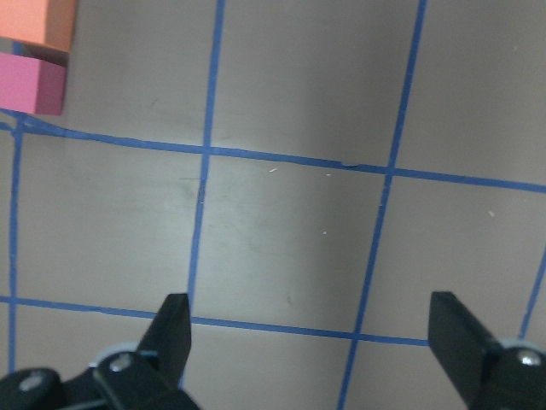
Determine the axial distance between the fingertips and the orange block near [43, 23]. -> 0.295m.
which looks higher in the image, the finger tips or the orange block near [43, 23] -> The orange block near [43, 23] is higher in the image.
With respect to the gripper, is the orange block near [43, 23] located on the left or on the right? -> Left, that's it.
